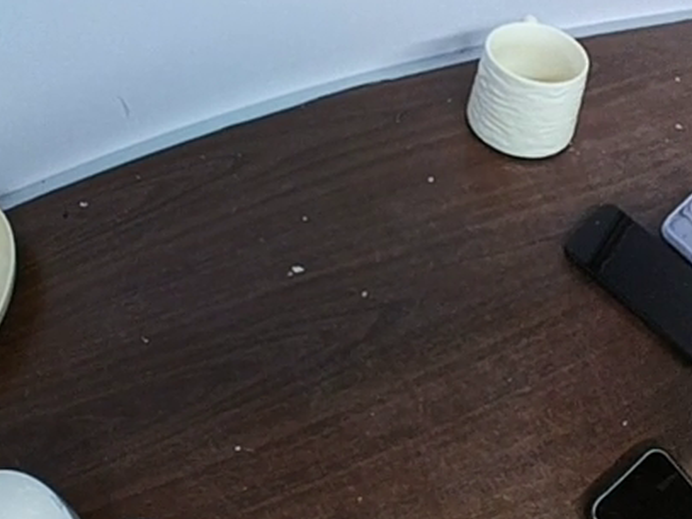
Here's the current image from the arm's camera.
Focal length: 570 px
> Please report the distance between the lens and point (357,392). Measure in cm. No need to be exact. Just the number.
38
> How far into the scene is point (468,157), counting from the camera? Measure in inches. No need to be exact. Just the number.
19
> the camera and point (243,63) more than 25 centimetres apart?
yes
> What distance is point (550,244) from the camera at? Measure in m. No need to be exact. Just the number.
0.44
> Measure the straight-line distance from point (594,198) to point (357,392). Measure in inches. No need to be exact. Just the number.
10
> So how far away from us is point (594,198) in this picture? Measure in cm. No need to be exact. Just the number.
46
